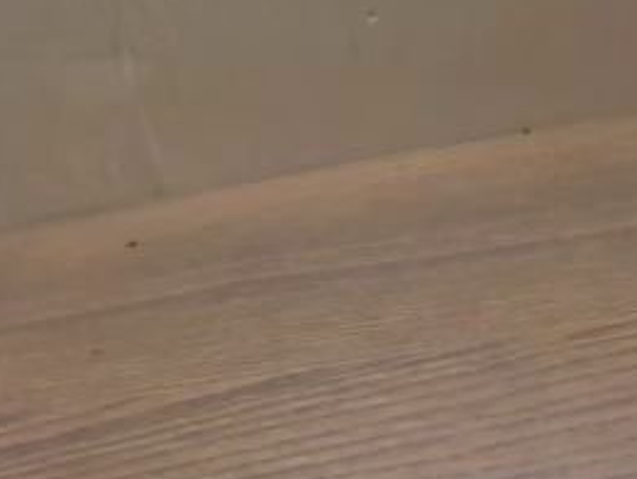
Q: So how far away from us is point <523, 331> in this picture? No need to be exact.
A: 41 cm
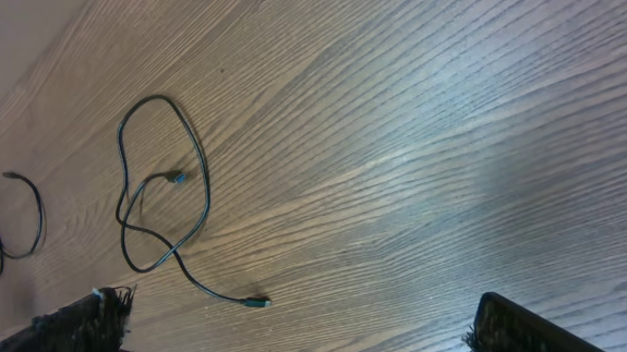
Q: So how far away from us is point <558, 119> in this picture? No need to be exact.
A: 28 cm
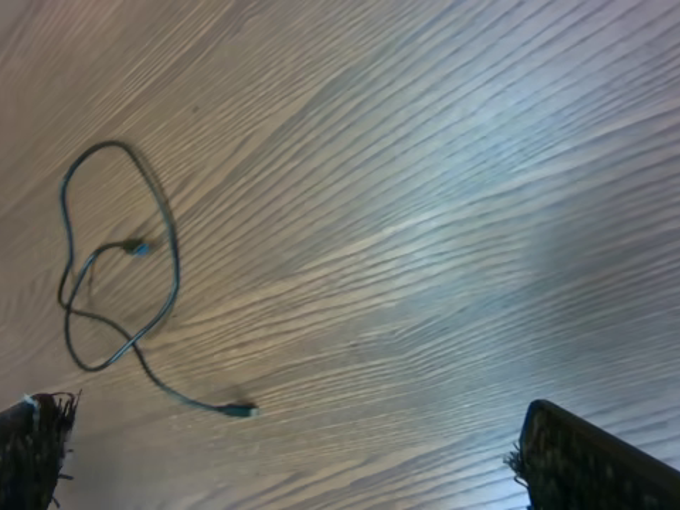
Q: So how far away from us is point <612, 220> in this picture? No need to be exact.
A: 30 cm
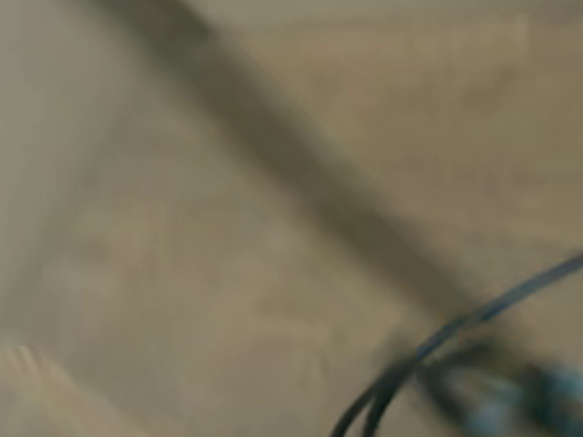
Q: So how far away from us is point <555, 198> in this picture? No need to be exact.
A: 47 cm
